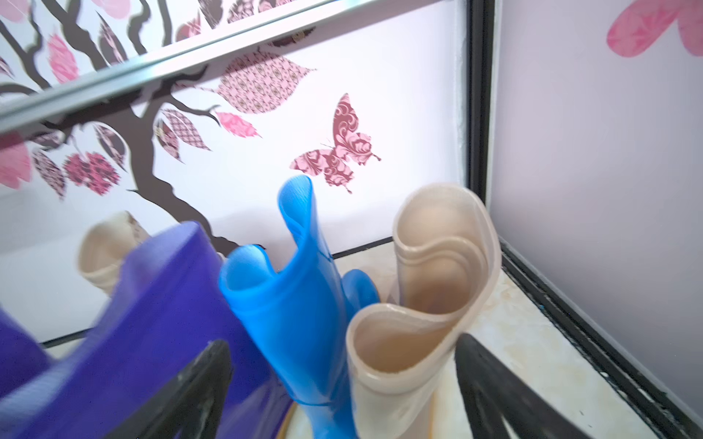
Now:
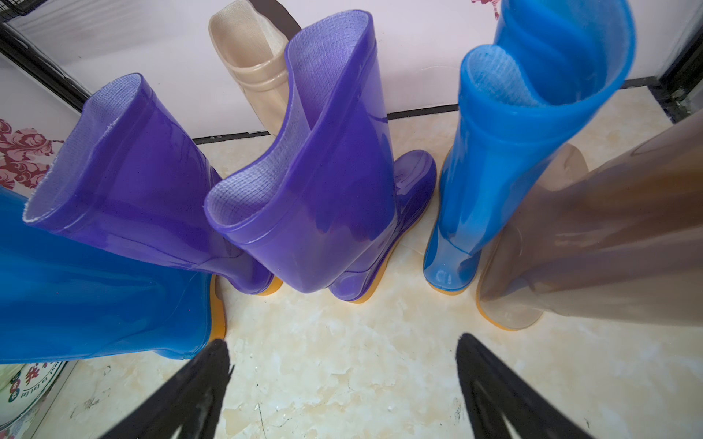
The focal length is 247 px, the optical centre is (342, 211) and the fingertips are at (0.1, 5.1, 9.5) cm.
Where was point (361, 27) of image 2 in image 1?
[189, 236]
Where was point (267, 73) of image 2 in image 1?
[114, 274]
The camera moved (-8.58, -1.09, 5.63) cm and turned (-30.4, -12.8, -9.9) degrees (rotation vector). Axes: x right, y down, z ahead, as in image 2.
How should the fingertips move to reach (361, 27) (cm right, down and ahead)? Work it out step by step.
In image 1: (189, 236)
Lens distortion: small
Corrected for the turn = (189, 236) rotated by (30.4, 12.8, 9.9) degrees = (255, 79)
Parallax in x = 255 - 361 = -106 px
Pixels from centre = 255 - 342 = -87 px
Depth = (focal length × move right - pixels from centre × move ahead) / parallax = (247 × (-8.58) - (-87) × 5.63) / (-106) = (-2119.26 - (-489.81)) / (-106) = -1629.45 / (-106) = 15.4 cm
Right of the camera ≈ 1.2 cm
Down from the camera ≈ -10.7 cm
Offset = (right, down, depth) - fingertips = (1.2, -10.7, 15.4) - (0.1, 5.1, 9.5) = (1.1, -15.8, 5.9) cm
Between the fingers? no
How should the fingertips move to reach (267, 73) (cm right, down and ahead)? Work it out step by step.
In image 1: (114, 274)
Lens distortion: small
Corrected for the turn = (114, 274) rotated by (30.4, 12.8, 9.9) degrees = (197, 108)
Parallax in x = 197 - 267 = -70 px
Pixels from centre = 197 - 342 = -145 px
Depth = (focal length × move right - pixels from centre × move ahead) / parallax = (247 × (-8.58) - (-145) × 5.63) / (-70) = (-2119.26 - (-816.35)) / (-70) = -1302.91 / (-70) = 18.6 cm
Right of the camera ≈ -5.7 cm
Down from the camera ≈ -9.7 cm
Offset = (right, down, depth) - fingertips = (-5.7, -9.7, 18.6) - (0.1, 5.1, 9.5) = (-5.8, -14.8, 9.1) cm
Between the fingers? no
